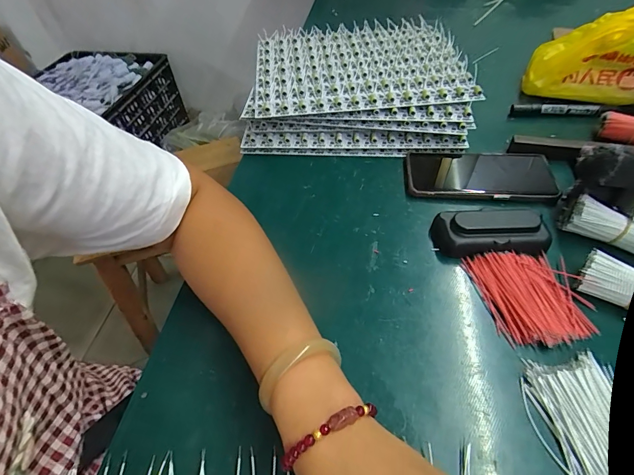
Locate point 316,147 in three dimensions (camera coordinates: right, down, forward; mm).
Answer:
(-1, -119, 474)

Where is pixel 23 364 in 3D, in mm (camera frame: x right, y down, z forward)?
(-169, 73, 207)

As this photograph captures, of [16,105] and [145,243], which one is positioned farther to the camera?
[145,243]

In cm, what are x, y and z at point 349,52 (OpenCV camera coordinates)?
(5.0, -28.3, 55.2)

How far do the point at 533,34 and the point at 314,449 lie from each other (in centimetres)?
102.6

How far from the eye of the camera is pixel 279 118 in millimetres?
471

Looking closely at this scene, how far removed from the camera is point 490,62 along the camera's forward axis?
3.142 ft

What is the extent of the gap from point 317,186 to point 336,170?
0.038m

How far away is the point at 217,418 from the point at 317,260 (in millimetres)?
165

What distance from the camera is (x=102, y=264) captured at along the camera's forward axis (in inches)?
27.43

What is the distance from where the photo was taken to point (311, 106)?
1.509ft

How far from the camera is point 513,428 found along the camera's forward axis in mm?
259

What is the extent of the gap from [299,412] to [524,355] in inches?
7.75

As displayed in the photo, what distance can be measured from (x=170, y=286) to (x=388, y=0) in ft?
3.540

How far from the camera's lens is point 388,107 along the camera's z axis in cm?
45.8

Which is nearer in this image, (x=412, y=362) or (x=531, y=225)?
(x=412, y=362)

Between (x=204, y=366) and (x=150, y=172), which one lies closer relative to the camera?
(x=150, y=172)

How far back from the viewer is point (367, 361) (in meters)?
0.296

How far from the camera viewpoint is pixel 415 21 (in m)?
0.605

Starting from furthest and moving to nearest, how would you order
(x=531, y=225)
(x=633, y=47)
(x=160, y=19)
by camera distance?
(x=160, y=19)
(x=633, y=47)
(x=531, y=225)

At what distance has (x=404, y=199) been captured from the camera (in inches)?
16.47

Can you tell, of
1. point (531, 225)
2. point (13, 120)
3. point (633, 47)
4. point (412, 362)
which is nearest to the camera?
point (13, 120)

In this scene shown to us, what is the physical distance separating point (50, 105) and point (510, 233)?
378mm
